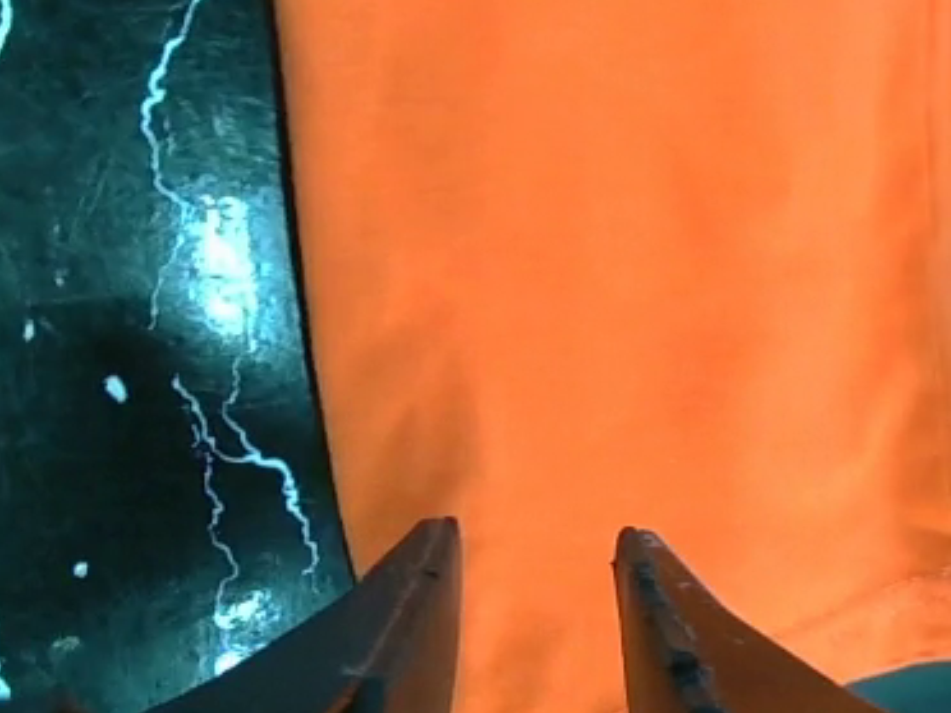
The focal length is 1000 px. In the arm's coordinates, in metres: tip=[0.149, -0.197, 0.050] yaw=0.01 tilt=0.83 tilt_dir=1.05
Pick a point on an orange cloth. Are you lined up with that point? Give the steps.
Orange cloth: at (676, 100)
Where the gripper would land if it went straight down: (446, 508)
Gap right in the image ≈ 0.047 m
Gap up in the image ≈ 0.074 m
Image right, in the arm's axes = (cos(yaw), sin(yaw)) = (cos(0.01), sin(0.01)) = (1.000, 0.010)
Image up, in the arm's axes = (-sin(yaw), cos(yaw)) = (-0.010, 1.000)
Move = gap right * image right + gap up * image up = 0.047 * (1.000, 0.010) + 0.074 * (-0.010, 1.000) = (0.046, 0.074) m
New position = tip + move = (0.149, -0.197) + (0.046, 0.074) = (0.195, -0.123) m
Length of the move = sqrt(0.046^2 + 0.074^2) = 0.087 m
Lined up (within 0.02 m)? 0.087 >= 0.02, so no
